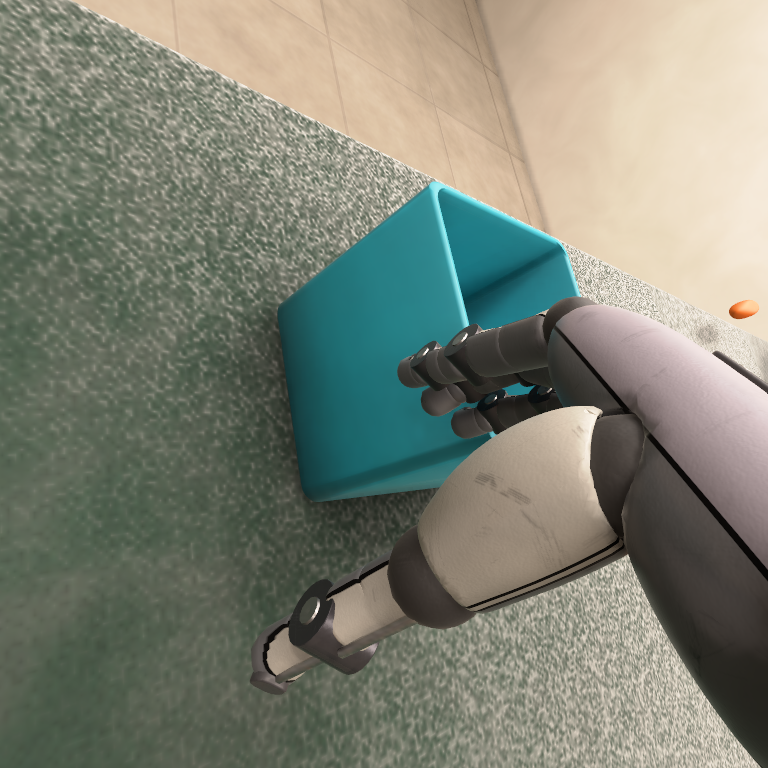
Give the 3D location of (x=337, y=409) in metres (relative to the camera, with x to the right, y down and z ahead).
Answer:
(-0.025, 0.014, 0.283)

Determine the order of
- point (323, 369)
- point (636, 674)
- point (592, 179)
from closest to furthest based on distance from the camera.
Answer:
point (323, 369), point (636, 674), point (592, 179)

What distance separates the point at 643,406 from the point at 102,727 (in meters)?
0.240

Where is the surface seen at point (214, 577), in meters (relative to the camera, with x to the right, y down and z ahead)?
(-0.083, 0.095, 0.257)

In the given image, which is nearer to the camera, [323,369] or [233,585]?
[233,585]

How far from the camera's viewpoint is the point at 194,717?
23.2 cm

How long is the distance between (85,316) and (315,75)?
188.5 cm

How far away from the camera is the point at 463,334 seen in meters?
0.153

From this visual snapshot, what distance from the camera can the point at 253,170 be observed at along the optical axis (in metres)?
0.365

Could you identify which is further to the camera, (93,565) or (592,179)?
(592,179)

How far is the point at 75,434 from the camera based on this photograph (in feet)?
0.776

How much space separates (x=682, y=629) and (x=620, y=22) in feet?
10.638

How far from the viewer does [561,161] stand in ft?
8.935

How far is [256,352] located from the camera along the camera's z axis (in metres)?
0.317

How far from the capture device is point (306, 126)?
1.379 feet

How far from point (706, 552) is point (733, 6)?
9.898ft

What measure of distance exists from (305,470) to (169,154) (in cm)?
21.0

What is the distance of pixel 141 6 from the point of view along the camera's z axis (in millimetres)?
1394

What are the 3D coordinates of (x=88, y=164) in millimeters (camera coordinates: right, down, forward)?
(-159, -118, 283)

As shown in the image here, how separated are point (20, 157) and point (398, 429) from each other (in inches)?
9.06

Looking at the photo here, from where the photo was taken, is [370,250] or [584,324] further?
[370,250]

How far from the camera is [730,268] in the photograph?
214.4 centimetres

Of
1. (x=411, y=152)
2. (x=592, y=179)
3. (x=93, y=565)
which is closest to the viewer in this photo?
(x=93, y=565)
